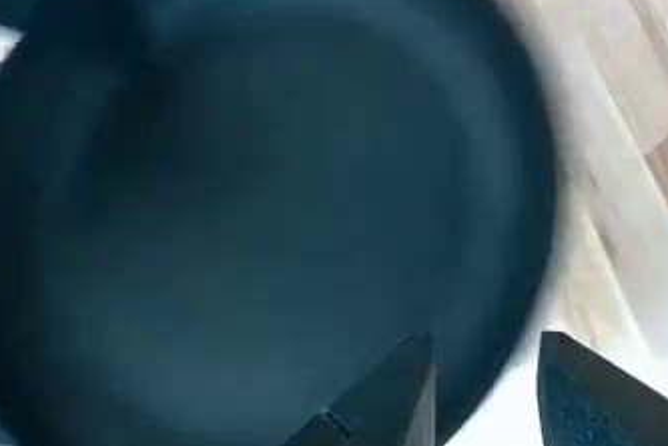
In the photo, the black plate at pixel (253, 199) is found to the left of the gripper.
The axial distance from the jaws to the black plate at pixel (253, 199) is 11.7 cm.
